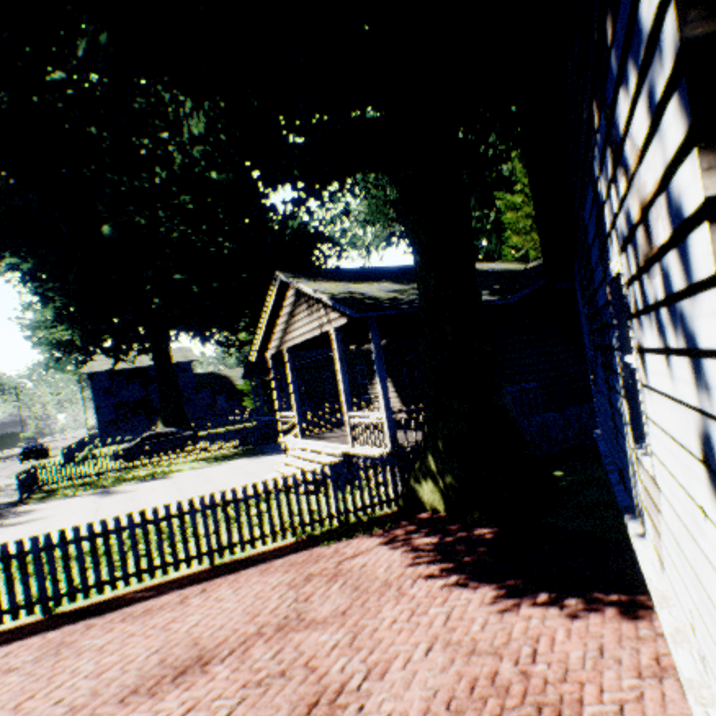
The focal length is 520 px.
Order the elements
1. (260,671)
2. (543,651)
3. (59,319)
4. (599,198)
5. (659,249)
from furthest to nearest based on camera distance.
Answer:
(59,319), (260,671), (543,651), (599,198), (659,249)

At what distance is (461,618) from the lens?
594 cm

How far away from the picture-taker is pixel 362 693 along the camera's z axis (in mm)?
4919

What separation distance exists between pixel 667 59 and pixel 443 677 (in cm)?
519

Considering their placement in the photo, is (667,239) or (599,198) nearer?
(667,239)

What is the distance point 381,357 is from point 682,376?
34.7 ft

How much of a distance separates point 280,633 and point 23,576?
4.83 meters

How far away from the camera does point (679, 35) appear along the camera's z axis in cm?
152

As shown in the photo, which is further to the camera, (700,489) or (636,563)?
(636,563)

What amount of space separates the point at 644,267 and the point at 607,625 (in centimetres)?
428

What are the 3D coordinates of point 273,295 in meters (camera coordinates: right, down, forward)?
(-2.72, -2.12, 18.17)

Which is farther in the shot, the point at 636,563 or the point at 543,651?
the point at 636,563

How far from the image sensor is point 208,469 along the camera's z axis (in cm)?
2400

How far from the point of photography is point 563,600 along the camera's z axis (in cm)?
584

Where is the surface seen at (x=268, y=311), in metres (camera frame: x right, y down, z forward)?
(-3.01, -1.64, 19.02)

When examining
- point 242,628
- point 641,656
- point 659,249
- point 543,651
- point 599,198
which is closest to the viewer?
point 659,249

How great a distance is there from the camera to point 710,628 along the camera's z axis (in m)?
2.30

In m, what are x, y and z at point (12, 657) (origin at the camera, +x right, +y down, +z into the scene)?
(-4.53, 4.00, 7.50)

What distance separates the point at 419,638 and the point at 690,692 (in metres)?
3.64

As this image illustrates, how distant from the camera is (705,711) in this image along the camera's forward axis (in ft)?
7.68

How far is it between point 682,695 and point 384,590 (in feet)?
13.1

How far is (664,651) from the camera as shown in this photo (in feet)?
14.7

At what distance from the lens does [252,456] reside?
26.1m
